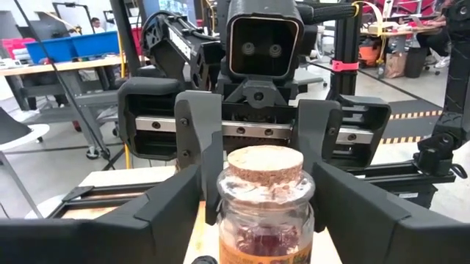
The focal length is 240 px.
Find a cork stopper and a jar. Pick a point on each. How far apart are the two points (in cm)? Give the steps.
Cork stopper: at (266, 165), depth ~ 8.7 cm
Jar: at (265, 185), depth ~ 8.4 cm
Gap across the image ~ 0.7 cm
Depth gap = 8.7 - 8.4 = 0.3 cm
Distance = sqrt(gap across the image**2 + depth gap**2) = sqrt(0.7**2 + 0.3**2) = 0.8 cm
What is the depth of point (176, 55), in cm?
48.3
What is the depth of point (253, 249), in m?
0.09
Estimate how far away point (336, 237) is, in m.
0.09
